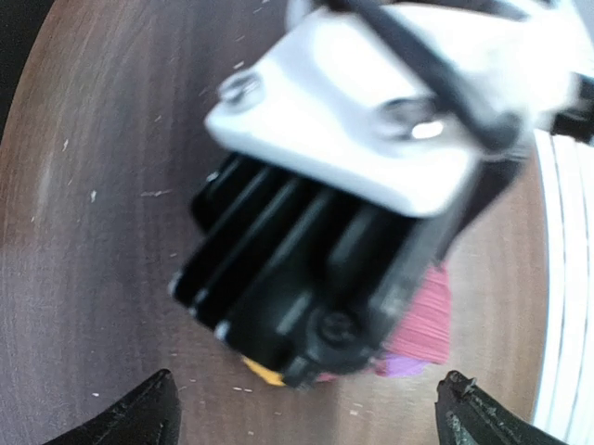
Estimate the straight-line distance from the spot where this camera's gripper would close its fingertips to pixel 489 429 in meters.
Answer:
0.06

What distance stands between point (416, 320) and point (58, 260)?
7.99 inches

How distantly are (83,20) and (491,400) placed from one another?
336 millimetres

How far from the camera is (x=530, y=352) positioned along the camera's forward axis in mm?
159

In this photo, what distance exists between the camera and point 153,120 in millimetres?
163

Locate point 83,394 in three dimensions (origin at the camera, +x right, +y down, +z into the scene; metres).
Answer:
(-0.139, 0.102, 0.144)

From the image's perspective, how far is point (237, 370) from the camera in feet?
0.50

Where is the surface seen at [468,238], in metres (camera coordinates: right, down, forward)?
(0.094, 0.004, 0.164)

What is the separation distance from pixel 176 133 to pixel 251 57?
6.5 cm

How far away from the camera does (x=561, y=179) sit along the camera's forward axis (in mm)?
171

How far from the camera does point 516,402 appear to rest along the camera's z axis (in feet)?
0.51

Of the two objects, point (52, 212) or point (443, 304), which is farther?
point (52, 212)

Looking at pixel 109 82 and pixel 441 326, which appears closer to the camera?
pixel 441 326

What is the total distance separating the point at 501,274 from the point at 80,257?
253 mm

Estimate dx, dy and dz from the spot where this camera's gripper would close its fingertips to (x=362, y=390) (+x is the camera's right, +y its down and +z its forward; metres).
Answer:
(0.030, 0.033, 0.060)

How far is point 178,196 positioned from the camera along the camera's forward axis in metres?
0.16

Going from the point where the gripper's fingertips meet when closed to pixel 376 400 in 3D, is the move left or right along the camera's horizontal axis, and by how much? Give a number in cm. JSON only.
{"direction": "right", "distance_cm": 3.8}

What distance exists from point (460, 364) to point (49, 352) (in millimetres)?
257

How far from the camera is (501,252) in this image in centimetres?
16.4

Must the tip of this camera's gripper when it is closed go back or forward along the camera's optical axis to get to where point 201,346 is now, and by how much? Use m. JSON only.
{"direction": "forward", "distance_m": 0.059}

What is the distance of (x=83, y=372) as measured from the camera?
146 mm

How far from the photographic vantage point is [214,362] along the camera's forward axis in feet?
0.50

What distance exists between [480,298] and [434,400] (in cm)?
6.6

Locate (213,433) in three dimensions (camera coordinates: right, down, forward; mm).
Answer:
(-52, 114, 147)

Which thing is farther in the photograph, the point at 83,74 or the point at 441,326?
the point at 83,74
